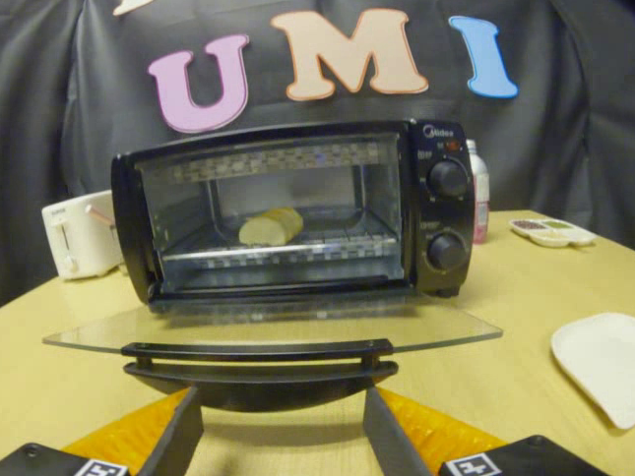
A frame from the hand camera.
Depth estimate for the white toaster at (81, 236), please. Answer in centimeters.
46.7 cm
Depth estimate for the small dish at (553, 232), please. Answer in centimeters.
51.4 cm
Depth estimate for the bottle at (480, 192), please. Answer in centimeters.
51.5 cm
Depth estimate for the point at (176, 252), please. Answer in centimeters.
32.9 cm
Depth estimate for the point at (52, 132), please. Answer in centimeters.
71.0 cm
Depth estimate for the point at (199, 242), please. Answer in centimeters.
35.5 cm
